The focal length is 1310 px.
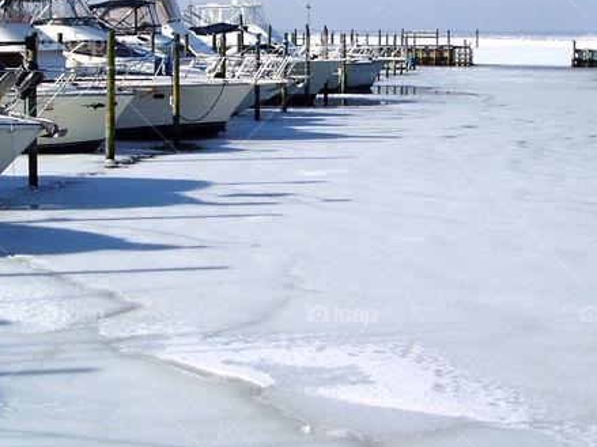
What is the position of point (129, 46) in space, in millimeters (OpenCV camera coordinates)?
(-4095, -4289, 31559)

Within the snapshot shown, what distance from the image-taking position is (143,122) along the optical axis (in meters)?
24.3

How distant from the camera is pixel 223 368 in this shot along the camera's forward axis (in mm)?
8032

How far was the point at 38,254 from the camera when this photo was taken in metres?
11.7

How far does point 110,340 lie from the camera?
8628 millimetres

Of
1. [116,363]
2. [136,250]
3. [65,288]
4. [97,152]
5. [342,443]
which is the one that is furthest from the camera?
[97,152]

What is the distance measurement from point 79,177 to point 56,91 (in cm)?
255

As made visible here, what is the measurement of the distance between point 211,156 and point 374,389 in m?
14.6

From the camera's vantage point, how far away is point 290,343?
868 centimetres

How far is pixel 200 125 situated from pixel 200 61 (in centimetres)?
707

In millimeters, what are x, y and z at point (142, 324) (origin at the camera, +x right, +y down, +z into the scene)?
(-1080, 691, 9123)

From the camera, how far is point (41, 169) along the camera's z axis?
19435 millimetres

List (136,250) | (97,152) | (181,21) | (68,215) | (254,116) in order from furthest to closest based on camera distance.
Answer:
(181,21), (254,116), (97,152), (68,215), (136,250)

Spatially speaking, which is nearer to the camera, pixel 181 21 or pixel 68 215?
pixel 68 215

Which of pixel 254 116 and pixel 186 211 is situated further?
pixel 254 116

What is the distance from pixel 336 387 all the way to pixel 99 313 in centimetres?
239

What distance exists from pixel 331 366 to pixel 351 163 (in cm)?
1256

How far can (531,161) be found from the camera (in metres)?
21.1

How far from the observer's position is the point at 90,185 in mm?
17344

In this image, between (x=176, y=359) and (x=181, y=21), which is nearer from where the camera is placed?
(x=176, y=359)

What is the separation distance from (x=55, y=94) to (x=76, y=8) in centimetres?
1298

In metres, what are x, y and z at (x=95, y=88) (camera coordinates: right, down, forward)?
(-3.46, -2.30, 22.27)

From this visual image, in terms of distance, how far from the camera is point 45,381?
25.1 feet
